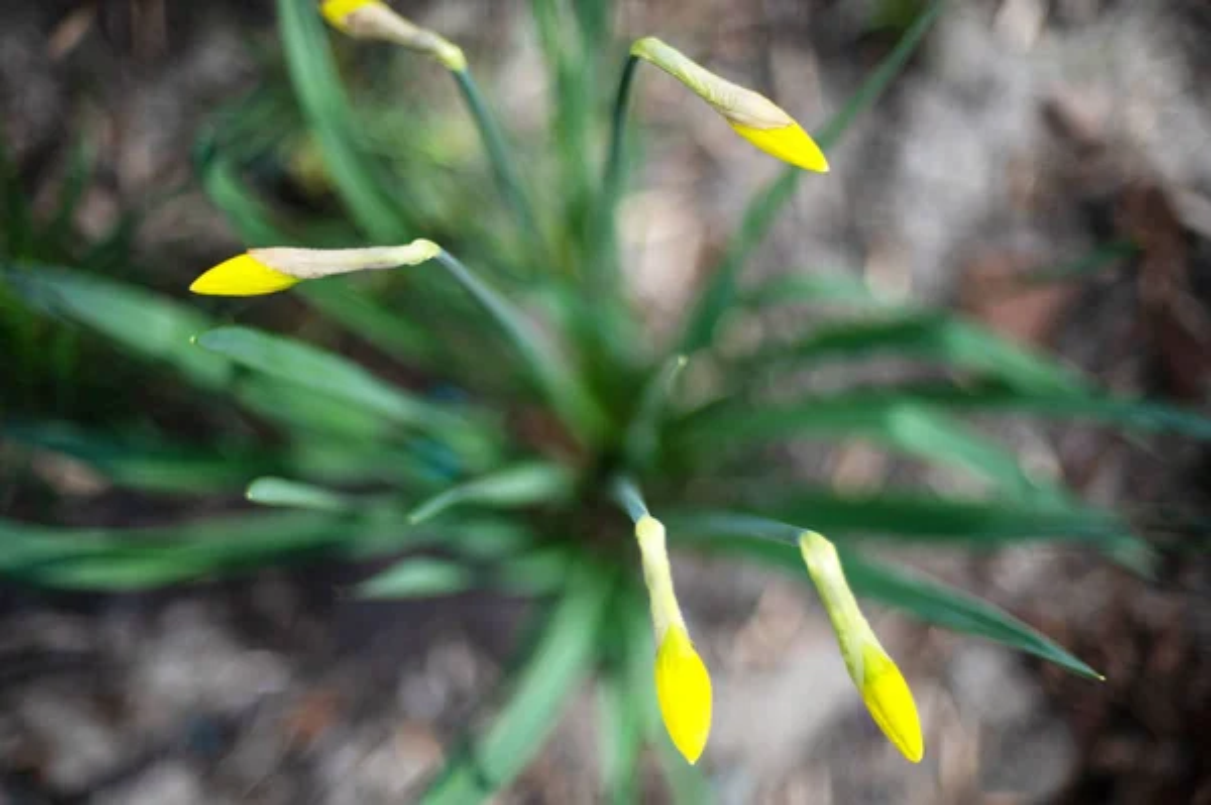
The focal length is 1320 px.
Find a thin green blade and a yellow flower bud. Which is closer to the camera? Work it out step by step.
Thin green blade: at (909, 594), depth ≈ 35.3 cm
Yellow flower bud: at (303, 267), depth ≈ 26.9 cm
Depths: 26.9 < 35.3
Closer to the camera: yellow flower bud
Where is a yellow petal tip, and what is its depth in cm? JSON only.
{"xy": [683, 693], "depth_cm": 26.4}
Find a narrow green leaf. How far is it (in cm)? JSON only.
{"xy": [909, 519], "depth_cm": 38.0}
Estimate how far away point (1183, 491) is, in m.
0.510
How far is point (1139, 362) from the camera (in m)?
0.516
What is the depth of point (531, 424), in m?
0.493
